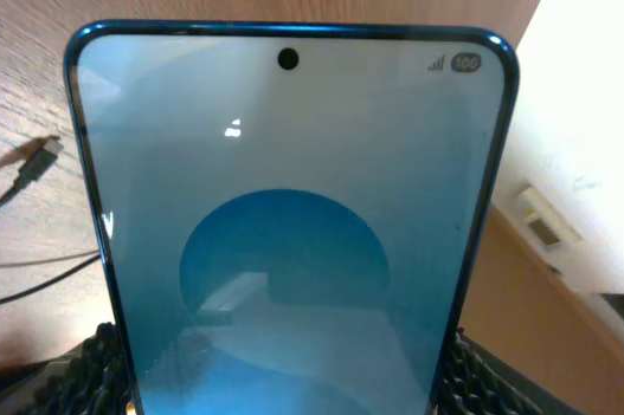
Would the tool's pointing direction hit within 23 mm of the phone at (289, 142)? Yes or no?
No.
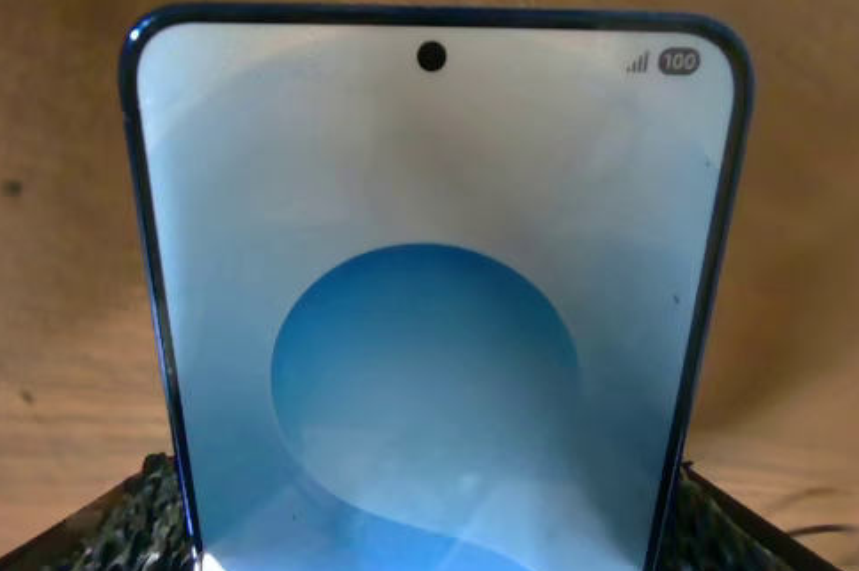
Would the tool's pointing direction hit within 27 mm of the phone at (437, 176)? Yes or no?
No.
